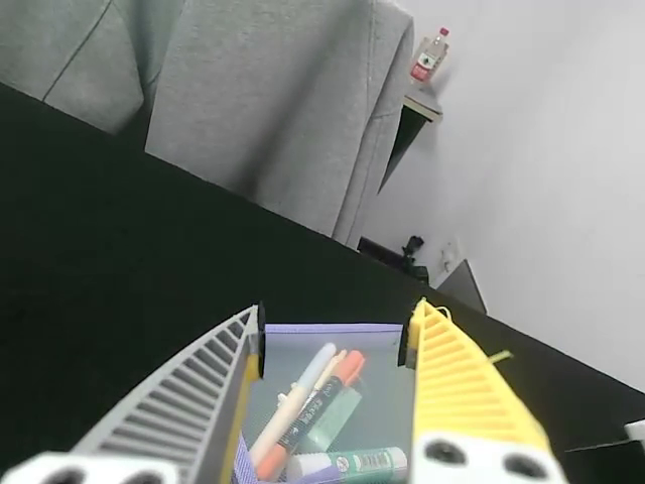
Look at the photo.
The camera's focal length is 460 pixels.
1. Measure the straight-line distance from point <113, 33> to point <362, 144>.
A. 0.543 m
B. 0.149 m
C. 0.285 m
C
2. Tell me how far into the scene point <590, 417> sits, measured from the camera.
A. 0.113 m
B. 0.056 m
C. 0.455 m
D. 0.226 m
C
3. what is distance of point <347, 254> to the camera
A. 0.169 m
B. 0.291 m
C. 0.501 m
C
4. Depth to point <192, 315>, please.
A. 0.336 m
B. 0.073 m
C. 0.121 m
D. 0.202 m
A
